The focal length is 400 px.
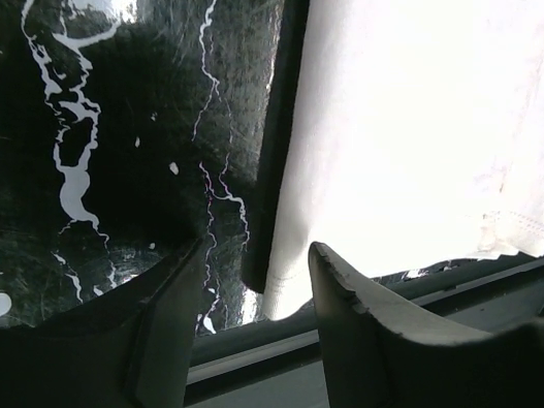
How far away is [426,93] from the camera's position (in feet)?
0.535

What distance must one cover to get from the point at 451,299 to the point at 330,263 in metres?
0.207

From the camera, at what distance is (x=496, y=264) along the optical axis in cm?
29.9

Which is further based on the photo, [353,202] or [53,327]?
[353,202]

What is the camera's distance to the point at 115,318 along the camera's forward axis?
0.076 m

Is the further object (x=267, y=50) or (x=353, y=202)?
(x=353, y=202)

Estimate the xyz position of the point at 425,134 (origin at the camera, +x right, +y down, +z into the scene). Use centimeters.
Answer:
(6.6, -3.0, 17.4)

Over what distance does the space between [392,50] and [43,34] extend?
0.364ft

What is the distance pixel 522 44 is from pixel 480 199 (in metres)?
0.075

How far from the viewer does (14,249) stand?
11.8 centimetres

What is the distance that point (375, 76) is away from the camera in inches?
5.70

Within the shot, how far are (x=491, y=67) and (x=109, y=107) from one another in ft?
0.515

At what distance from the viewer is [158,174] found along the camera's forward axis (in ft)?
0.427

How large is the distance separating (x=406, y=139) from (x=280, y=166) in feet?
0.186

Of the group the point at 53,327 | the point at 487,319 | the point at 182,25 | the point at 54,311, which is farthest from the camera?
the point at 487,319

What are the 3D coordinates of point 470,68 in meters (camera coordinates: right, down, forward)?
(0.083, -0.057, 0.169)

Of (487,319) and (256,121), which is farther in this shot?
(487,319)

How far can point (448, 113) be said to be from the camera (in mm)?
174

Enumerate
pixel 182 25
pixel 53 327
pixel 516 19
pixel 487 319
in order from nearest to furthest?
pixel 53 327 → pixel 182 25 → pixel 516 19 → pixel 487 319

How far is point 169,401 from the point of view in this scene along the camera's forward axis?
0.325ft

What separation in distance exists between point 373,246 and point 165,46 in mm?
129

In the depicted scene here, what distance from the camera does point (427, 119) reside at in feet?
0.558

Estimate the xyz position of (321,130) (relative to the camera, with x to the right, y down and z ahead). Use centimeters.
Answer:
(1.7, -2.5, 13.8)
